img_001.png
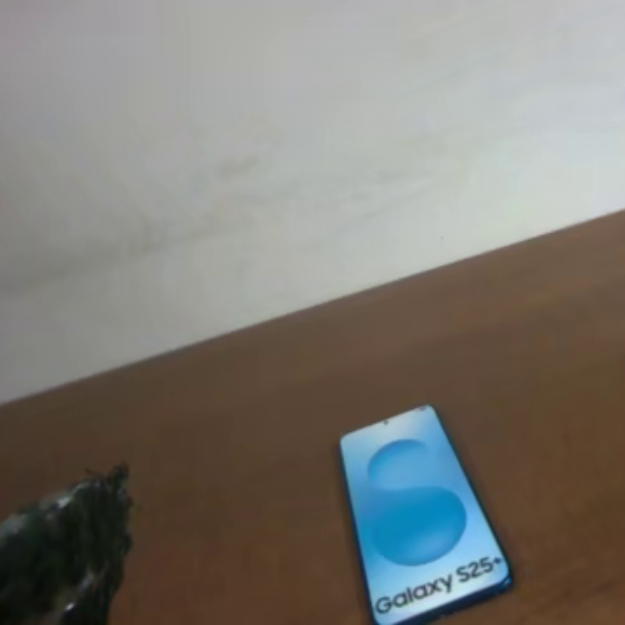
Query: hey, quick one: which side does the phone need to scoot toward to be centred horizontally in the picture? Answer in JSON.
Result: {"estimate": "left"}
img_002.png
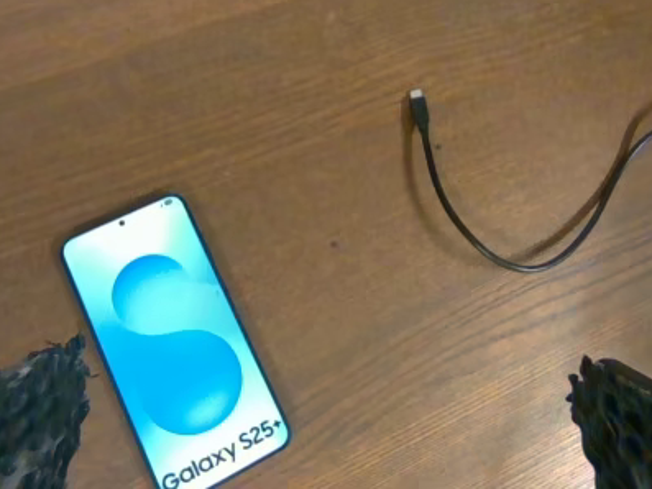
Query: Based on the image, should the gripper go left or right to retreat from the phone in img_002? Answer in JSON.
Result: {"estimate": "right"}
